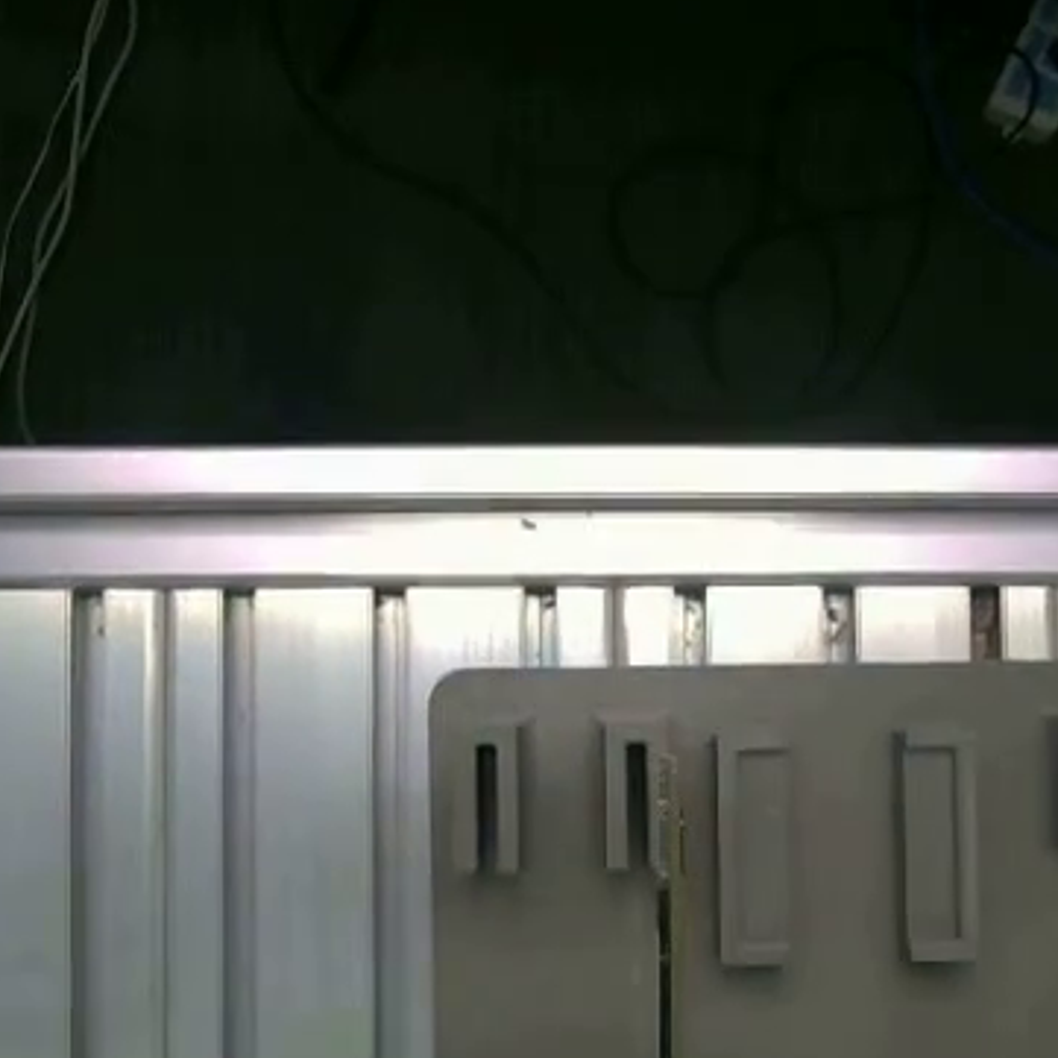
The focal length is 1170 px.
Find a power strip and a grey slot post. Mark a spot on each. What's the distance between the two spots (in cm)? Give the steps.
Power strip: at (1033, 95), depth: about 115.3 cm
Grey slot post: at (936, 754), depth: about 29.4 cm
Gap across the image: about 70.9 cm
Depth gap = 115.3 - 29.4 = 85.9 cm
Straight-line distance = sqrt(gap across the image^2 + depth gap^2) = sqrt(70.9^2 + 85.9^2) = 111.4 cm
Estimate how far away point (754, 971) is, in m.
0.300
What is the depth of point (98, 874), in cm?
30.5
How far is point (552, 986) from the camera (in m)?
0.300
